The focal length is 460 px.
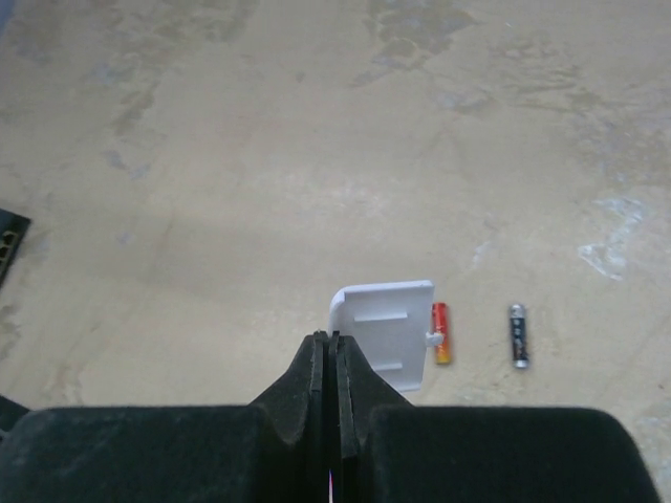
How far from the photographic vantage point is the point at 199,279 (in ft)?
1.325

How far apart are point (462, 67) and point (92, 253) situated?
38.8 centimetres

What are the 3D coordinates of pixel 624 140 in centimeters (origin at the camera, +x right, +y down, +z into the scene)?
(20.7, -7.9, 32.3)

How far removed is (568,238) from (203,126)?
343mm

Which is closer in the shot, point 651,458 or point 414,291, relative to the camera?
point 414,291

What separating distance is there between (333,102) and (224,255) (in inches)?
6.62

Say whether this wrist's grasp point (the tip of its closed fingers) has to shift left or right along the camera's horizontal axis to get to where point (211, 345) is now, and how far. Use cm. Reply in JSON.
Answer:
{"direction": "left", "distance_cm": 10.4}

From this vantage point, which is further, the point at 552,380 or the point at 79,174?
the point at 79,174

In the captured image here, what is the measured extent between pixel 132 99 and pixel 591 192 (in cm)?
45.6

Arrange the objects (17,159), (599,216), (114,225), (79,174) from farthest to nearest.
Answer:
1. (17,159)
2. (79,174)
3. (114,225)
4. (599,216)

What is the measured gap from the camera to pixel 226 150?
0.434 m

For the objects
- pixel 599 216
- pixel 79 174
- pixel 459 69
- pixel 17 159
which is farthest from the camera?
pixel 17 159

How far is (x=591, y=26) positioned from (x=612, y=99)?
67 millimetres

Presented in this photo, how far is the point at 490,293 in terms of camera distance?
0.323m

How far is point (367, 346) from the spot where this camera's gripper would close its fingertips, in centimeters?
1.2

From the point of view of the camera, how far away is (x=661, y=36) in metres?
0.335

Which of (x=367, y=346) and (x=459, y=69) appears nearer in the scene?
(x=367, y=346)

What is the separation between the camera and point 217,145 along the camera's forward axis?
1.443 feet

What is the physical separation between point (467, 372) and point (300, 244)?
0.165 m

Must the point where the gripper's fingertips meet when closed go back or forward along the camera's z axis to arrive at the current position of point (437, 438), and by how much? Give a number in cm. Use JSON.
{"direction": "back", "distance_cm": 11.6}

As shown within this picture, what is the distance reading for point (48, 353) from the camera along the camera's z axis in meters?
0.436

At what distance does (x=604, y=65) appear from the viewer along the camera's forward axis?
343 millimetres

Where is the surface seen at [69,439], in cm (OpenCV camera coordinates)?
(-1.9, 1.3, 3.2)

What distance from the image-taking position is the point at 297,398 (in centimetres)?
8.6

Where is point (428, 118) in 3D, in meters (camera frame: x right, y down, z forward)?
(0.077, -0.110, 0.377)

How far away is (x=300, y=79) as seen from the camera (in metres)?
0.430

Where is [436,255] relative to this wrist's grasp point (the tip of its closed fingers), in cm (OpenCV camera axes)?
(7.7, -2.5, 19.5)
